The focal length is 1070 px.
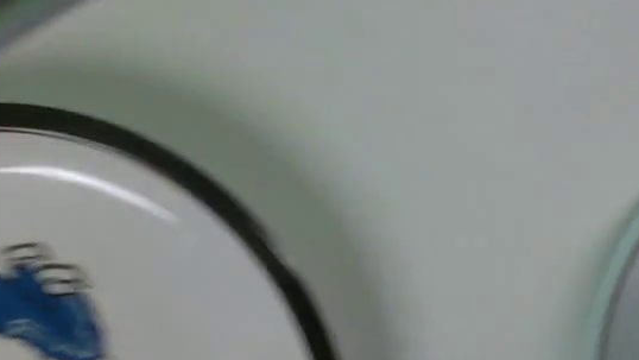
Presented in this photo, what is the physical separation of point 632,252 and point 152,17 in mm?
154

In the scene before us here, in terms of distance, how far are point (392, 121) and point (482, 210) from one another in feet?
0.123

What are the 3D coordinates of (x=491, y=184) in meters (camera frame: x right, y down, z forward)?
(0.050, 0.001, 0.317)

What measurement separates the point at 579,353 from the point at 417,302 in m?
0.048

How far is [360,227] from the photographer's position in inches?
12.46

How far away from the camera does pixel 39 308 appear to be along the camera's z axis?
0.307 metres

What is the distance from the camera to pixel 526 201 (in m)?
0.317

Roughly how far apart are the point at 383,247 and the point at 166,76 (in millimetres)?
83

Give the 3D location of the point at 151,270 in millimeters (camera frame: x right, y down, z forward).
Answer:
(-48, 26, 306)

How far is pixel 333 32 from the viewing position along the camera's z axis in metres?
0.322

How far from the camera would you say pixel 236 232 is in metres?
0.295

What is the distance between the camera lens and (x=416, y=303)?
0.314 meters

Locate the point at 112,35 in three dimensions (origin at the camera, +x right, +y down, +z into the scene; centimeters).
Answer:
(-6.3, -4.4, 32.3)

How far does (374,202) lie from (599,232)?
2.59 inches

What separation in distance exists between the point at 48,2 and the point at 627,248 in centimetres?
18.2

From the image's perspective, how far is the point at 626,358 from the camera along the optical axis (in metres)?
0.294

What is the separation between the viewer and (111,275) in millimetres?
307

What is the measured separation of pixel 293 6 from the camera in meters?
0.323
